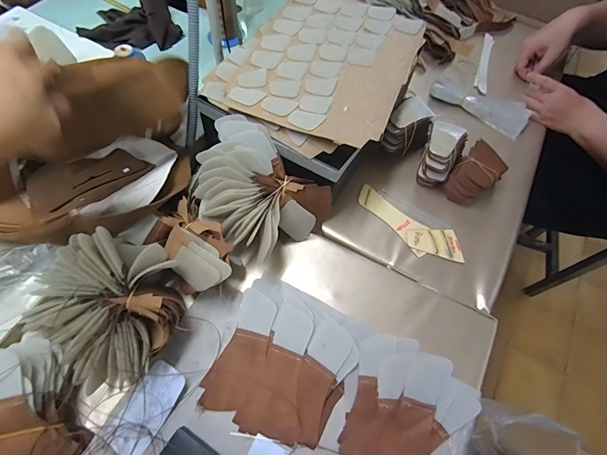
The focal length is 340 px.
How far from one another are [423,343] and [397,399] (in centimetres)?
8.4

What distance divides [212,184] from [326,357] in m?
0.273

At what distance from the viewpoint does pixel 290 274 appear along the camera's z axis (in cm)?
50.3

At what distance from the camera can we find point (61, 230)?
41.8 centimetres

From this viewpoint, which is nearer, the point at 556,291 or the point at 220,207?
the point at 220,207

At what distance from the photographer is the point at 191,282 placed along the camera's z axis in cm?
44.4

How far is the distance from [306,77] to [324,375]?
423 mm

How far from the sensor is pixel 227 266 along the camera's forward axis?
0.424m

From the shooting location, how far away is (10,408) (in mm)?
346

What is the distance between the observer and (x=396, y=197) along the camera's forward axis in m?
0.581

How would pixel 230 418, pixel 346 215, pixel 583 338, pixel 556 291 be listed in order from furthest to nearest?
pixel 556 291 → pixel 583 338 → pixel 346 215 → pixel 230 418

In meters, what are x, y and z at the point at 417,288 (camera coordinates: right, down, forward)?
(0.166, 0.089, 0.494)

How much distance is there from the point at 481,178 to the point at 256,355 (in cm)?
43.2

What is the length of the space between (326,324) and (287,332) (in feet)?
0.175

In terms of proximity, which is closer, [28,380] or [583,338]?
[28,380]

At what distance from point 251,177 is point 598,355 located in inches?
54.45

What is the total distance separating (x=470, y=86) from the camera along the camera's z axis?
27.99 inches

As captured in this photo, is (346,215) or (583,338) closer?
(346,215)

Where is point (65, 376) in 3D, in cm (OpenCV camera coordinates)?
(-27.3, 17.1, 39.0)

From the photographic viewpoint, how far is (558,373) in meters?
1.127

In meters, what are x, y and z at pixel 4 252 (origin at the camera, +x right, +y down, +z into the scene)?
(-0.370, 0.031, 0.419)

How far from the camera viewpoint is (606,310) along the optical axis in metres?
1.284

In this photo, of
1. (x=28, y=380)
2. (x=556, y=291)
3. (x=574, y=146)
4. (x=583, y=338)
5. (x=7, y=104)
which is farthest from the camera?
(x=556, y=291)
